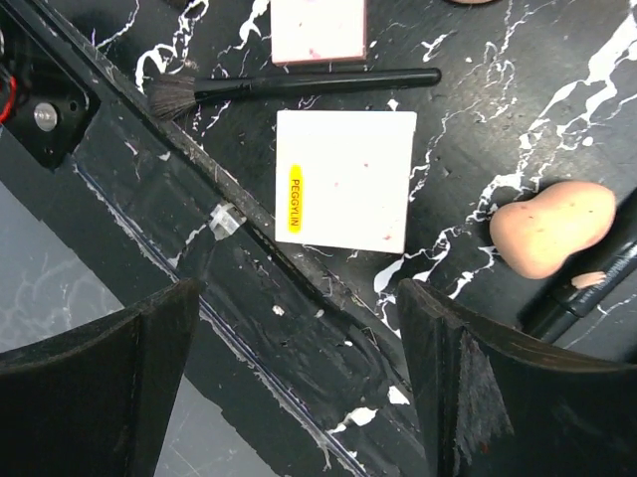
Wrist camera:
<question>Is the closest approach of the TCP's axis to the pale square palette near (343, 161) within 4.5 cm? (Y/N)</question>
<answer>Y</answer>
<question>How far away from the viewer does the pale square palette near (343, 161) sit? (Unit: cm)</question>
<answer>approximately 21.4 cm</answer>
